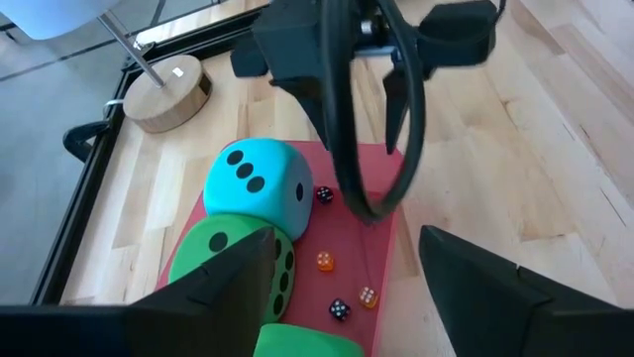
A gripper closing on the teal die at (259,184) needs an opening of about 0.102 m.
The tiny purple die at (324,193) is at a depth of 0.335 m.
